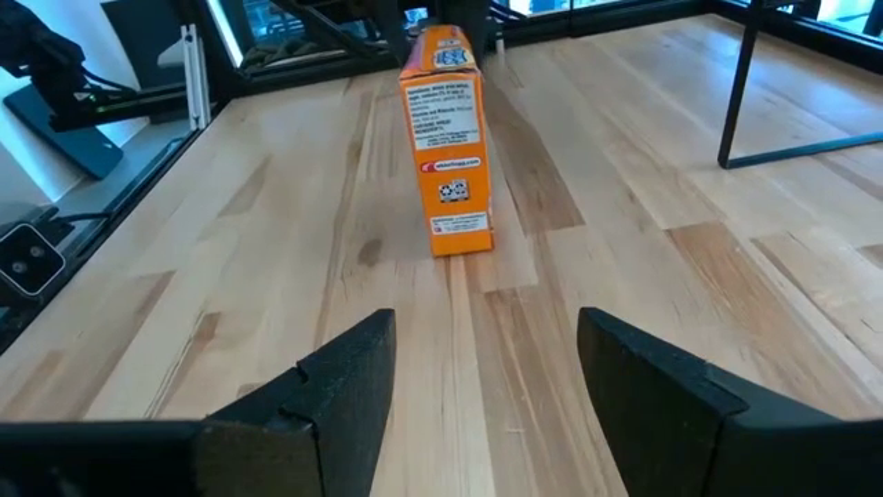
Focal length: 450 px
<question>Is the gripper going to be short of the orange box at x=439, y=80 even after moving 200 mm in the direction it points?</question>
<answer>No</answer>
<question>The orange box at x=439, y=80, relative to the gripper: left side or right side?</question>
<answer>Pretty sure it's left.</answer>
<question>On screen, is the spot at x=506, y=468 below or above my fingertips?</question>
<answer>The spot at x=506, y=468 appears below the fingertips in the camera image.</answer>
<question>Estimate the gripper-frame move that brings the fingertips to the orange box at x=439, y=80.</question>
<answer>Shift 17 mm to the left, 56 mm up and 150 mm forward.</answer>
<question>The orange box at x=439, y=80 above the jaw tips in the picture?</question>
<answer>Yes.</answer>
